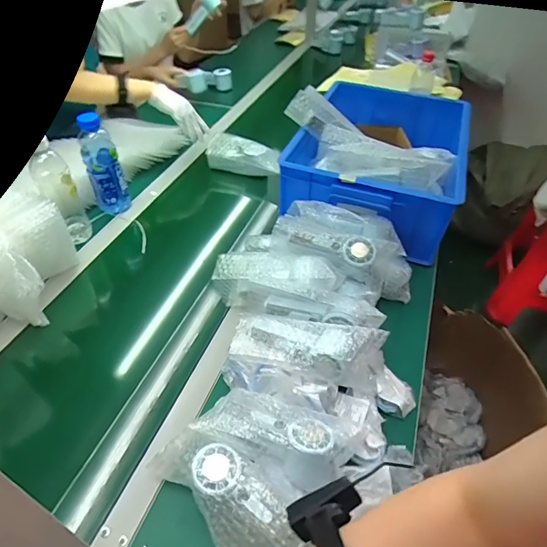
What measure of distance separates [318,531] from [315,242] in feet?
1.401

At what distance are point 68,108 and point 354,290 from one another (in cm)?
77.7

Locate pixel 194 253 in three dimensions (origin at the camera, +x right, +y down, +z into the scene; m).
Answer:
(-0.241, -0.062, 1.245)

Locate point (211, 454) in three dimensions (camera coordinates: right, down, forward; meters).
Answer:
(-0.074, 0.217, 0.489)

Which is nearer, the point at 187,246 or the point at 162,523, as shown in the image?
the point at 162,523

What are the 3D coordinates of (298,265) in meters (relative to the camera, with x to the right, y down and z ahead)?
(0.040, -0.013, 0.655)

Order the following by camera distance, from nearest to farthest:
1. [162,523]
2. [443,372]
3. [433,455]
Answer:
[162,523]
[433,455]
[443,372]

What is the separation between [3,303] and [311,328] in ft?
1.627

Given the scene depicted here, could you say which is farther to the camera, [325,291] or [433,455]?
[433,455]

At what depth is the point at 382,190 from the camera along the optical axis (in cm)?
73.0

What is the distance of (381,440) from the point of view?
54.4 cm

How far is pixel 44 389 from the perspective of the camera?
83.6 centimetres

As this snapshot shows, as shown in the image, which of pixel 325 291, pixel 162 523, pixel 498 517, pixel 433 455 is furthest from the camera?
pixel 433 455

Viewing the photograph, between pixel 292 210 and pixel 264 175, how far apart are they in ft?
0.996

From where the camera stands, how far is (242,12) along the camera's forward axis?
2108mm

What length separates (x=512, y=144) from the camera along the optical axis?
1609 millimetres

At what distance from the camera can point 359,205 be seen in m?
0.772

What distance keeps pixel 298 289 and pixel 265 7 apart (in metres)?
1.867

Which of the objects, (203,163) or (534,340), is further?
(534,340)

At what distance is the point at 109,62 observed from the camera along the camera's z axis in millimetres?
1431

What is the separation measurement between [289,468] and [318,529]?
13.7cm

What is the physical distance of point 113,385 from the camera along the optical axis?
1.021 metres

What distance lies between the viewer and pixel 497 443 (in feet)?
4.157
